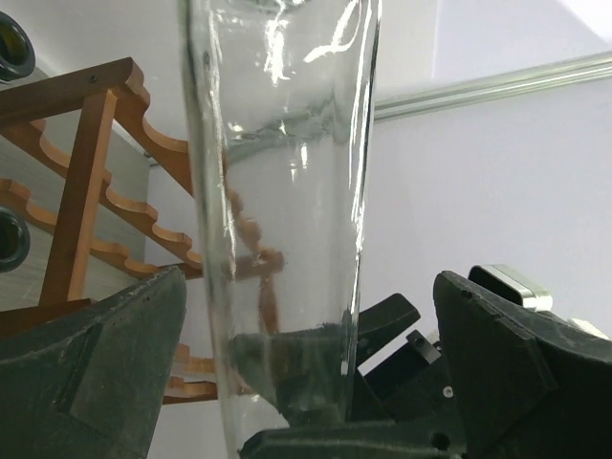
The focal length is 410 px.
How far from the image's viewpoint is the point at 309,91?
113 millimetres

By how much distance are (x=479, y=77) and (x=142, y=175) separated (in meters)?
0.665

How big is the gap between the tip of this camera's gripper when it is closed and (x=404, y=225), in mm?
607

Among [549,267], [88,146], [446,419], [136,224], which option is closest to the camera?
[446,419]

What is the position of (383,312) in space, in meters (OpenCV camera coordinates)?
(0.047, 0.050, 0.247)

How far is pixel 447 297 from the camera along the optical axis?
13.3cm

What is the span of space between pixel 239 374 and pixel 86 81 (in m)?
0.314

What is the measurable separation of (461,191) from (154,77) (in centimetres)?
55.5

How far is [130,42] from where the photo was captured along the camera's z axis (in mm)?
609

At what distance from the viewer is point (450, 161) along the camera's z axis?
0.750 metres

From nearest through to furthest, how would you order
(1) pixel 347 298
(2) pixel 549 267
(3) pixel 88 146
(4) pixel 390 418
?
(1) pixel 347 298 → (4) pixel 390 418 → (3) pixel 88 146 → (2) pixel 549 267

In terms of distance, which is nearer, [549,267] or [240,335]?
[240,335]

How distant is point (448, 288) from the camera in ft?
0.433

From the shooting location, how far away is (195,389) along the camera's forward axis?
60.8cm

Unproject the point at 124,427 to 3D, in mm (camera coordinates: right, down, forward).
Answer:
(-46, 51, 105)

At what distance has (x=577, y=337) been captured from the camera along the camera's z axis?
85mm

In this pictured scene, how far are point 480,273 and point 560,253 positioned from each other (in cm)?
52.5

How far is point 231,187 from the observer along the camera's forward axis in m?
0.118

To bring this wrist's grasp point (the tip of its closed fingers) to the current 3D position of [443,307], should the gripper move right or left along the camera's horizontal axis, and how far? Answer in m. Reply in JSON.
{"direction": "right", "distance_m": 0.045}

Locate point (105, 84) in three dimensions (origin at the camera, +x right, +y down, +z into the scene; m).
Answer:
(-0.164, -0.119, 0.341)

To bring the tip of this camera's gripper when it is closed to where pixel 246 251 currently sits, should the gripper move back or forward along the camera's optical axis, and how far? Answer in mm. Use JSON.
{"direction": "back", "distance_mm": 24}

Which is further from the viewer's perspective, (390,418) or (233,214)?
(390,418)

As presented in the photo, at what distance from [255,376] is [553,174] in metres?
0.728

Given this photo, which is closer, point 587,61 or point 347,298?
point 347,298

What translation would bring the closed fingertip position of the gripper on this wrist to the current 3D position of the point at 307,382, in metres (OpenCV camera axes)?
(0.000, 0.036, -0.003)

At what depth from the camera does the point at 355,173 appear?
0.417 feet

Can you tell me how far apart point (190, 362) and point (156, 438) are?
1.307 feet
